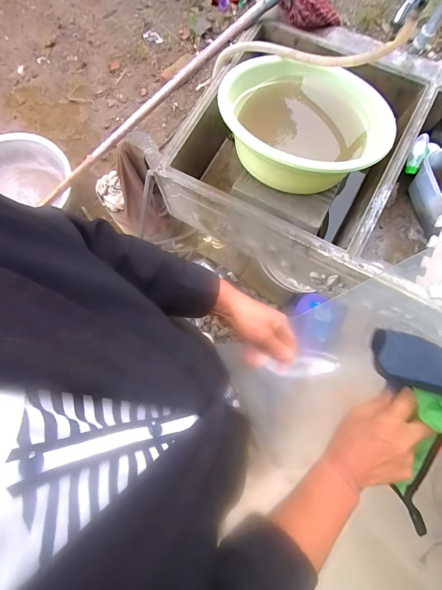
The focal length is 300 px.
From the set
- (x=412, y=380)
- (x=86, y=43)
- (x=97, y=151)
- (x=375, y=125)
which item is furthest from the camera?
(x=86, y=43)

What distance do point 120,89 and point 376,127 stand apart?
1.71 meters

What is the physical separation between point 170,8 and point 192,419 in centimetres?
270.3

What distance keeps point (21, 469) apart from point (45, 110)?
2143 millimetres

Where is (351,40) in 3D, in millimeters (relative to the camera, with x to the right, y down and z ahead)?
(348, -677, 808)

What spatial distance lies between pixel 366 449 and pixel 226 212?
1.804 feet

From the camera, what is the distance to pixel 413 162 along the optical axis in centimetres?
72.7

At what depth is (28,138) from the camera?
152.6 cm

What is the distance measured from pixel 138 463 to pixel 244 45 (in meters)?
0.93

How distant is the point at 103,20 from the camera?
190.5 cm

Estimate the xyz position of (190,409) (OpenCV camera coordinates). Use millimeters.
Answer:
(-27, 101, 270)

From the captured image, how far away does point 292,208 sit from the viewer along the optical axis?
689 mm

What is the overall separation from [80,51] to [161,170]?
66.85 inches

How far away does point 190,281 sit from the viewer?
1.264ft

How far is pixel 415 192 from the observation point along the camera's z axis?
807 mm

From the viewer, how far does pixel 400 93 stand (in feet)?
2.63

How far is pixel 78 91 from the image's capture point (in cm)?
178.2

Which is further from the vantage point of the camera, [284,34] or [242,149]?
[284,34]

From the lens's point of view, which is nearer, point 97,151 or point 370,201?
point 370,201

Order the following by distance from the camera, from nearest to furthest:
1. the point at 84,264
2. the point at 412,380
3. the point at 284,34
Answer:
1. the point at 84,264
2. the point at 412,380
3. the point at 284,34

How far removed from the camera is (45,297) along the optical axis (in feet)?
0.65

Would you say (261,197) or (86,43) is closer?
(261,197)

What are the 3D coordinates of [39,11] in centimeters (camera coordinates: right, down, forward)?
(-114.4, -178.1, 191.1)
